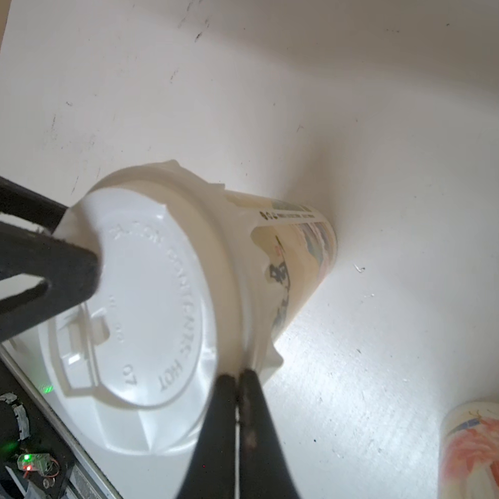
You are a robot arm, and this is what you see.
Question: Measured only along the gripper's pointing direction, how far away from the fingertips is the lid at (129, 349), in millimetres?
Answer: 25 mm.

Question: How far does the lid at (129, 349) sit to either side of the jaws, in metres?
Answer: 0.038 m to the left.

